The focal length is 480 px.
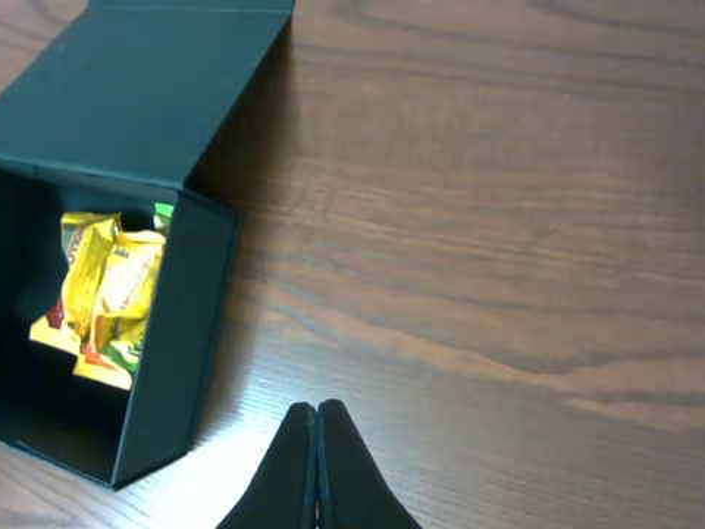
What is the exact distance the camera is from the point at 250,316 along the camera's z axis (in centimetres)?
34.3

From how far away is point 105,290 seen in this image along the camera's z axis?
326 millimetres

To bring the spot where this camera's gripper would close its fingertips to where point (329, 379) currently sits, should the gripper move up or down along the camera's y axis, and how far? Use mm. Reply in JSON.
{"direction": "down", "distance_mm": 44}

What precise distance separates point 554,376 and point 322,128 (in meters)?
0.227

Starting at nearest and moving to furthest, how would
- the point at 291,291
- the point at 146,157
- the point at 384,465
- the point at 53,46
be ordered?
1. the point at 146,157
2. the point at 384,465
3. the point at 291,291
4. the point at 53,46

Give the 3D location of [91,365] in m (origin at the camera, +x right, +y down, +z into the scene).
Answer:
(-0.191, 0.074, 0.332)

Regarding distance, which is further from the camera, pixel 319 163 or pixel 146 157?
pixel 319 163

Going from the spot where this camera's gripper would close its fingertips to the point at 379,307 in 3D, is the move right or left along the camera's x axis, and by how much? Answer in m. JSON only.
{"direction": "right", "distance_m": 0.026}

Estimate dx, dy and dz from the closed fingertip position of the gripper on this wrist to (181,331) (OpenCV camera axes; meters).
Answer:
(-0.102, 0.009, 0.206)

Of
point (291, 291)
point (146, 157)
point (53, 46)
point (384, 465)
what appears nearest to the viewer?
point (146, 157)

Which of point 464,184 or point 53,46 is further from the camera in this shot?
point 53,46

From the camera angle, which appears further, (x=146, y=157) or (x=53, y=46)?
(x=53, y=46)

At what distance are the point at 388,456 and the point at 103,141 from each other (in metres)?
0.279

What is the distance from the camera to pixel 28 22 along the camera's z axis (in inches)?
16.60

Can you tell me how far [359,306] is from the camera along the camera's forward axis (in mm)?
328

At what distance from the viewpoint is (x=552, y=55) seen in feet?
1.060

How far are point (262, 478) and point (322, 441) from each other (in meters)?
0.014

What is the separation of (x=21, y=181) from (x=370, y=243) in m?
0.292

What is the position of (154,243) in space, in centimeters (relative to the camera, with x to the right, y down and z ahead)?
(-14.0, -1.5, 32.6)

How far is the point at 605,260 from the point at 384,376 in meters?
0.154

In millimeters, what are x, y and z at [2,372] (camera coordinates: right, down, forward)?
(-296, 91, 375)

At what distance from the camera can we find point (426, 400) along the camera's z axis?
1.023ft

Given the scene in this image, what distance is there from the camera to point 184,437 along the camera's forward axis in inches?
12.97

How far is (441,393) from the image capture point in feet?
1.019

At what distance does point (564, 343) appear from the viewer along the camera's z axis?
300 millimetres

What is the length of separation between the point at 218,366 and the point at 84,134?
0.615ft

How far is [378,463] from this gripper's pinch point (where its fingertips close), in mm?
240
